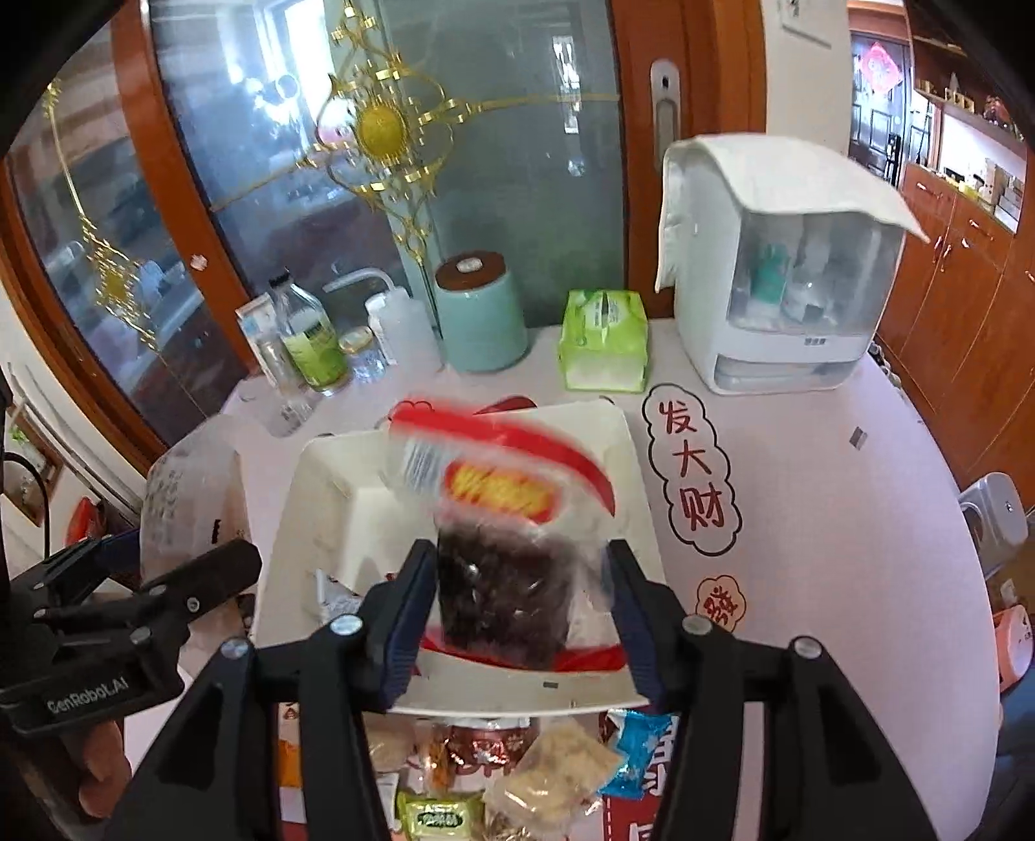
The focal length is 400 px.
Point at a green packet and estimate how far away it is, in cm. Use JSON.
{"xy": [601, 351], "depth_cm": 42.4}
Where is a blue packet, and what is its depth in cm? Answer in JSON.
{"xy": [641, 731], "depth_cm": 22.5}
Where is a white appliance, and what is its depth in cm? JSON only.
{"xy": [781, 240], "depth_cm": 28.7}
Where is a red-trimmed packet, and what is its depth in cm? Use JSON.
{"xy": [519, 503], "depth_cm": 11.1}
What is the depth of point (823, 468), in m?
0.354
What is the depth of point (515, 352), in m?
0.509
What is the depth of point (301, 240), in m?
0.460
